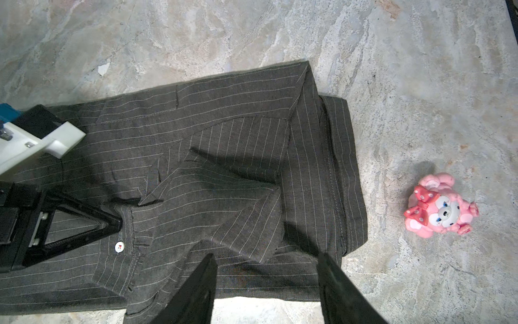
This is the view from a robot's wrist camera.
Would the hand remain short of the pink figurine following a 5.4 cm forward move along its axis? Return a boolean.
true
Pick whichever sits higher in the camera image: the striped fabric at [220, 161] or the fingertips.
the striped fabric at [220, 161]
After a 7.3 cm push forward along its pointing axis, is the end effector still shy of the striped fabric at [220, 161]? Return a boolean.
true
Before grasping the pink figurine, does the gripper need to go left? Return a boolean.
false
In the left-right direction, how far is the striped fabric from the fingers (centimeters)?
left 5.4
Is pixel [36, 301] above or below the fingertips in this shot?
below
